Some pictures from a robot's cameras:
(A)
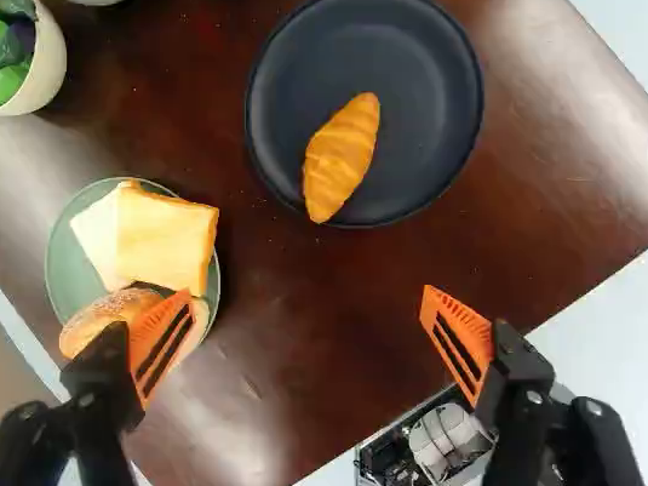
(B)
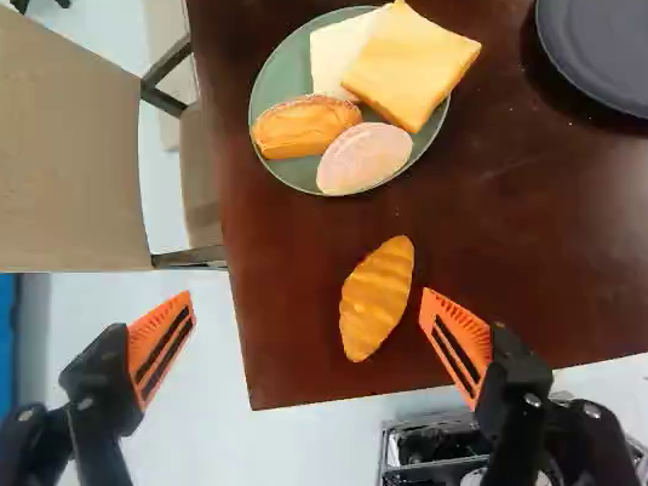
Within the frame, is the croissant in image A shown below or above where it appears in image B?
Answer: Above
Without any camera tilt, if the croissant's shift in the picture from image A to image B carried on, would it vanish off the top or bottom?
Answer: Bottom
